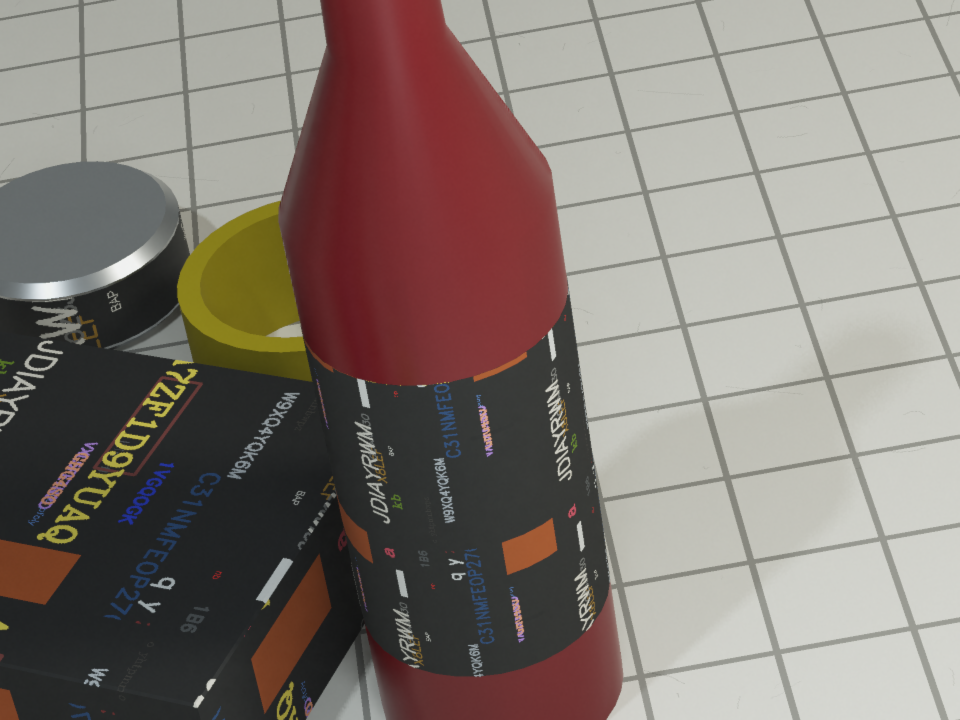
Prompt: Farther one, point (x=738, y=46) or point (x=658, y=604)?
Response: Farther: point (x=738, y=46)

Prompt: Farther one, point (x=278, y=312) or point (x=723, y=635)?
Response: Farther: point (x=278, y=312)

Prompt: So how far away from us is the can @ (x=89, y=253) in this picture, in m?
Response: 1.083 meters or so.

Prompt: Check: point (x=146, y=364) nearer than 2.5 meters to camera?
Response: yes

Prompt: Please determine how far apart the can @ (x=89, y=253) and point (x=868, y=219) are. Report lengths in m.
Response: It's about 0.285 meters.

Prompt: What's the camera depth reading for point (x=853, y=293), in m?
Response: Estimated at 1.062 meters.

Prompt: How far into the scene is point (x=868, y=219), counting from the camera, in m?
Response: Somewhere near 1.095 meters.

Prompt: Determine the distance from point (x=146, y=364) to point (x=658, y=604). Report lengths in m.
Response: They're about 0.188 meters apart.

